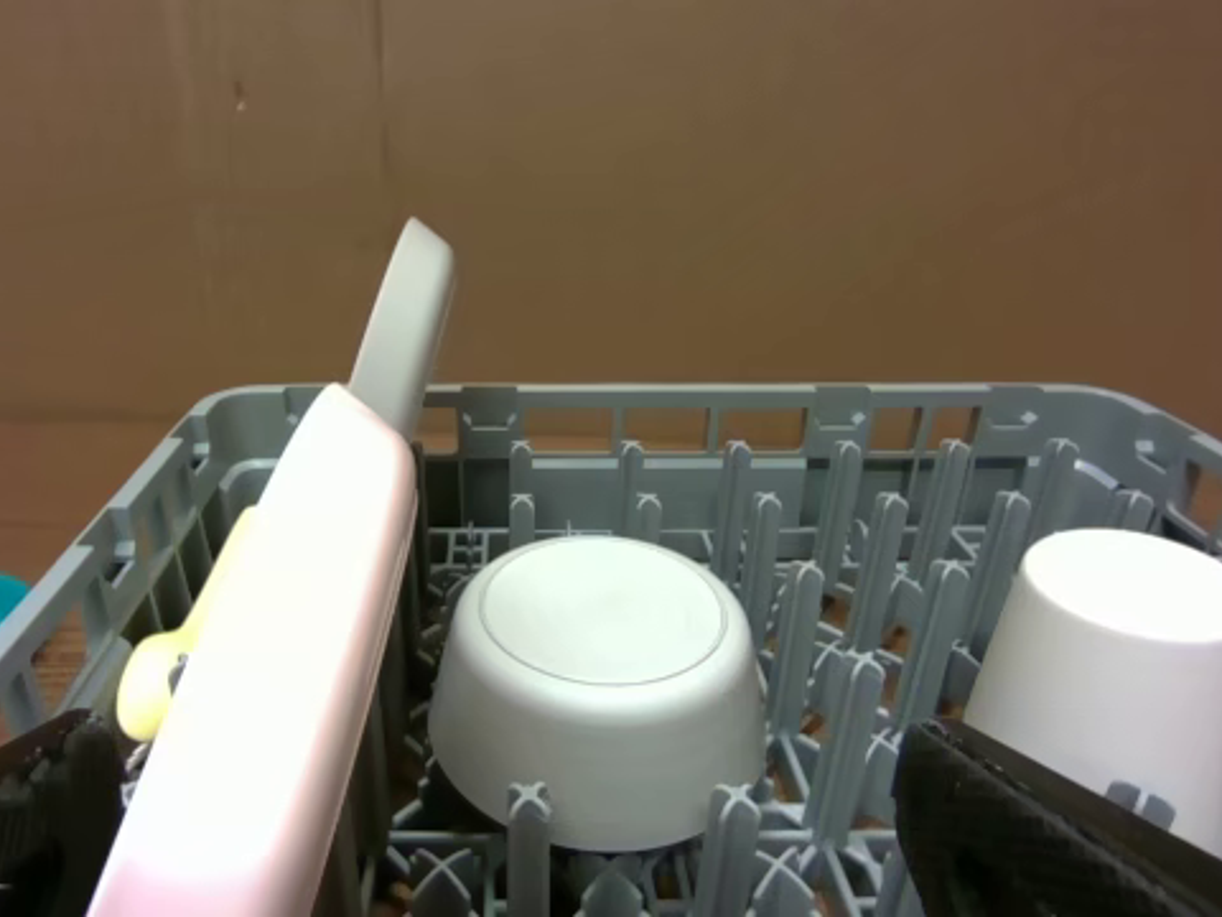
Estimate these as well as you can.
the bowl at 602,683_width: 105 millimetres
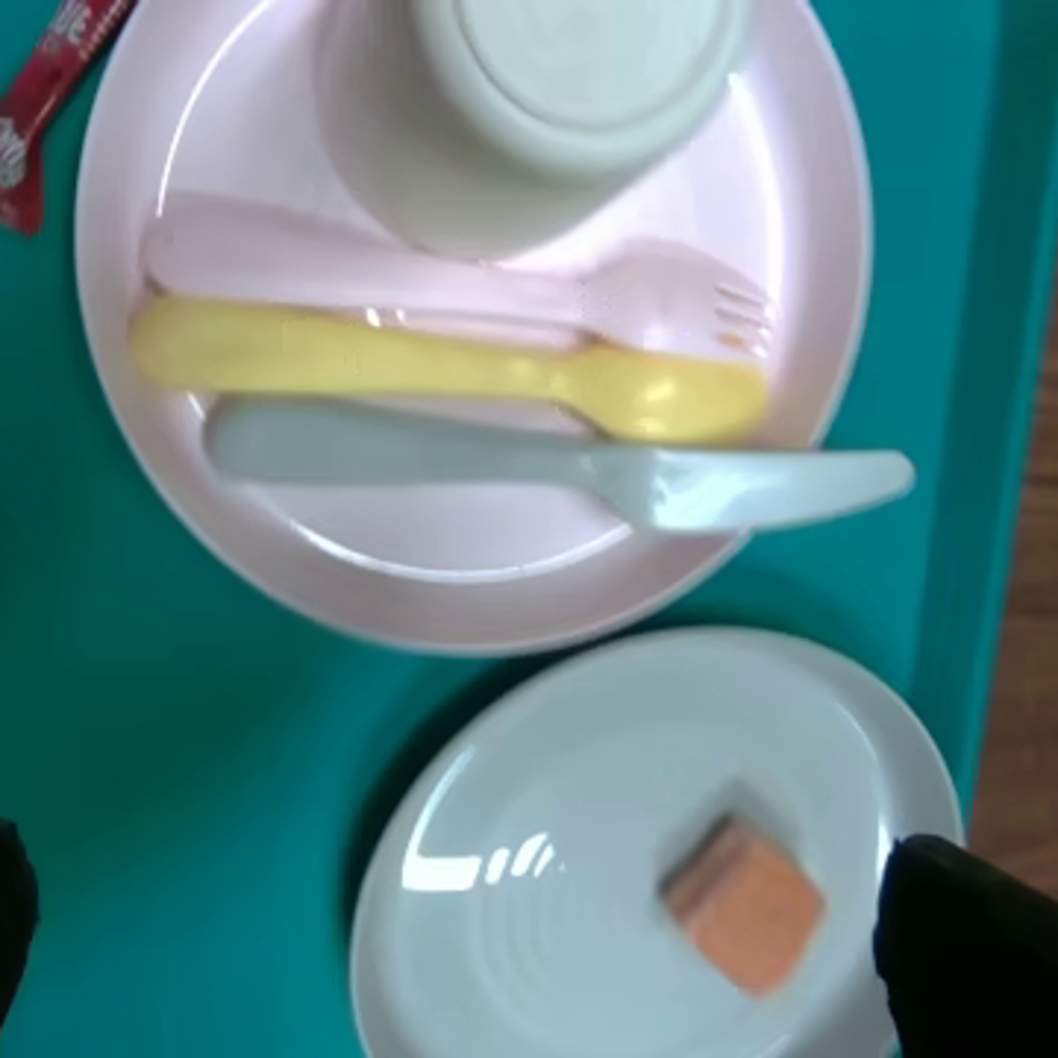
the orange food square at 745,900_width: 41 millimetres
